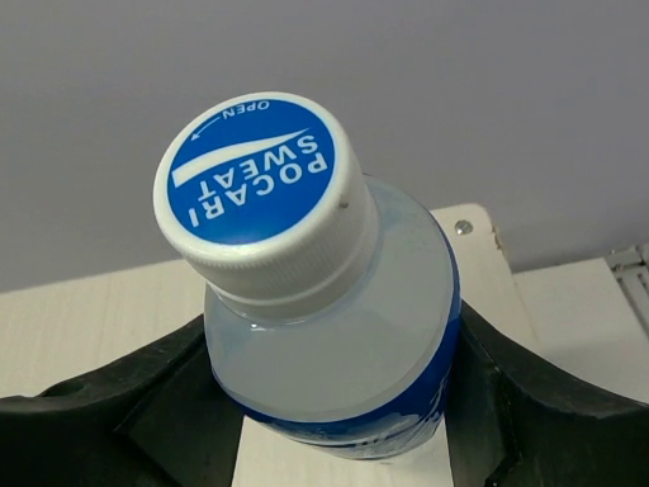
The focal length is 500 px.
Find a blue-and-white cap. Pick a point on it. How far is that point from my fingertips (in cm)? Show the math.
Where the fingertips would meet: pixel (346, 299), depth ≈ 14.9 cm
Blue-and-white cap: pixel (265, 202), depth ≈ 7.4 cm
Forward = object depth - fingertip depth = 7.4 - 14.9 = -7.5 cm
Right of the fingertips ≈ -0.9 cm
Down from the fingertips ≈ -2.4 cm
Distance = √(forward² + right² + down²) = √((-7.5)² + (-0.9)² + (-2.4)²) = 7.9 cm
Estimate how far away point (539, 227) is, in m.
0.643
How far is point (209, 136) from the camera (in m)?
0.083
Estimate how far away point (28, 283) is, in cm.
56.9
